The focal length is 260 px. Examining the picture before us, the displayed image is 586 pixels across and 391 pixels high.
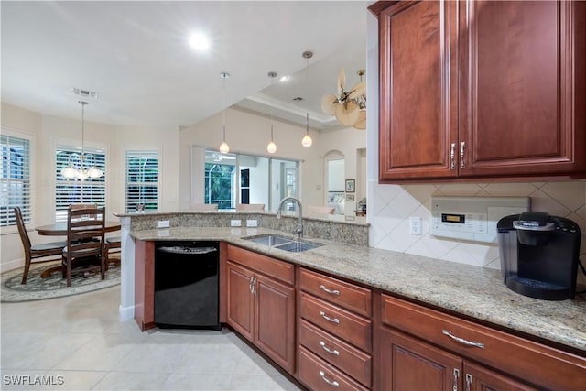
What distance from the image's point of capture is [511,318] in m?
0.86

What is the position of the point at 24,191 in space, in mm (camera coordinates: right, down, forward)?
(-4574, -62, 4402)

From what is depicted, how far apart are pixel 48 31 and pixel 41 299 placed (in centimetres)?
289

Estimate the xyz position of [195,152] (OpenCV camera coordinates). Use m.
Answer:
(-2.04, -0.90, 5.40)

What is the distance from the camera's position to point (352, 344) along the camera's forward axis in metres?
1.33

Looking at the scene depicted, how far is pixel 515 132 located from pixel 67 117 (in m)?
6.50

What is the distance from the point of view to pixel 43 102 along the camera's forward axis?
4.05 metres

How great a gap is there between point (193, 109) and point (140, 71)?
1.34 metres

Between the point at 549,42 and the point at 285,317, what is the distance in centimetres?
187

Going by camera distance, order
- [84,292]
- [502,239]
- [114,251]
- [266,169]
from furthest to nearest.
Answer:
[266,169] > [114,251] > [84,292] > [502,239]

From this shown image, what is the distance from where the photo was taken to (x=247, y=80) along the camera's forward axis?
339 cm

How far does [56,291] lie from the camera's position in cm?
325

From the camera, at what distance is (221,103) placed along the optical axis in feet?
13.7

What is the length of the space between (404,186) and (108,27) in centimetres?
278

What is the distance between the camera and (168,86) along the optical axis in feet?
11.4

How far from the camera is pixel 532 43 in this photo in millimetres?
1019

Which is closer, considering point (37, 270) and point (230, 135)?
point (37, 270)

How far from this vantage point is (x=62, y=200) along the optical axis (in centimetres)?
487

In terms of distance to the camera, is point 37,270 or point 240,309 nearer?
point 240,309

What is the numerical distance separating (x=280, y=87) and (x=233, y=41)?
243cm

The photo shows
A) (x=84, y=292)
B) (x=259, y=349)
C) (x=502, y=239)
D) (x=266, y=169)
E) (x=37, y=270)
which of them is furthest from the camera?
(x=266, y=169)

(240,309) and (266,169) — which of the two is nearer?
(240,309)

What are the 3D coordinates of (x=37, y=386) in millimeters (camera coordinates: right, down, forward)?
(-1694, 1271, 1718)
